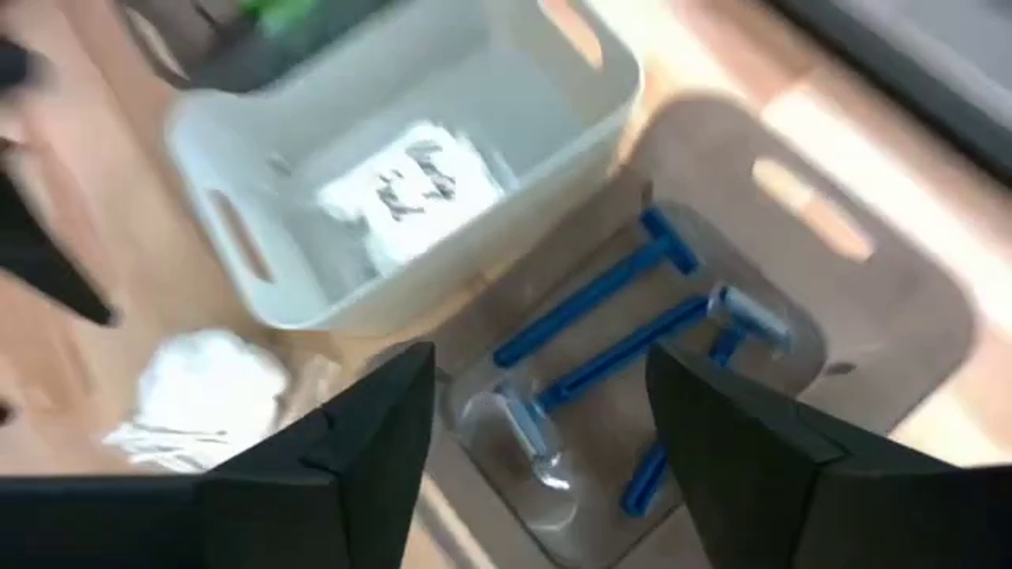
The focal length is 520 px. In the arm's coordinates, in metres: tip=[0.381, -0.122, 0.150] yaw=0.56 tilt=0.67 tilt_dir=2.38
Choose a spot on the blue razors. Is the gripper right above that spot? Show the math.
Blue razors: pixel (598, 370)
Going straight down, the gripper lands at: (587, 407)
Error right in the picture ~ 0.006 m
Error up in the picture ~ 0.017 m
Picture right, in the arm's axes = (cos(yaw), sin(yaw)) = (cos(0.56), sin(0.56)) = (0.847, 0.531)
Picture up, in the arm's axes = (-sin(yaw), cos(yaw)) = (-0.531, 0.847)
Move = error right * picture right + error up * picture up = 0.006 * (0.847, 0.531) + 0.017 * (-0.531, 0.847) = (-0.004, 0.018) m
Target = tip + move = (0.381, -0.122) + (-0.004, 0.018) = (0.377, -0.104) m
Length of the move = sqrt((-0.004)**2 + 0.018**2) = 0.018 m
Lined up (within 0.02 m)? 0.018 < 0.02, so yes
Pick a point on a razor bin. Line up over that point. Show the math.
Razor bin: pixel (856, 342)
Going straight down, the gripper lands at: (587, 407)
Error right in the picture ~ 0.121 m
Error up in the picture ~ 0.026 m
Picture right, in the arm's axes = (cos(yaw), sin(yaw)) = (cos(0.56), sin(0.56)) = (0.847, 0.531)
Picture up, in the arm's axes = (-sin(yaw), cos(yaw)) = (-0.531, 0.847)
Move = error right * picture right + error up * picture up = 0.121 * (0.847, 0.531) + 0.026 * (-0.531, 0.847) = (0.089, 0.086) m
Target = tip + move = (0.381, -0.122) + (0.089, 0.086) = (0.470, -0.036) m
Length of the move = sqrt(0.089**2 + 0.086**2) = 0.124 m
Already lined up (within 0.02 m)? 0.124 >= 0.02, so no
